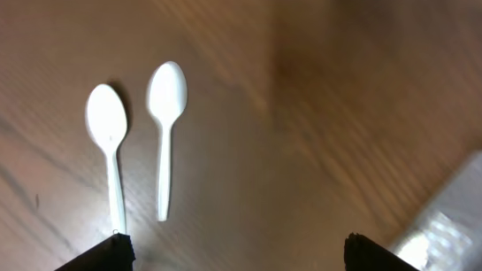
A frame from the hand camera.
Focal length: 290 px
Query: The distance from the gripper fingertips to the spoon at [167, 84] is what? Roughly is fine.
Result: About 235 millimetres
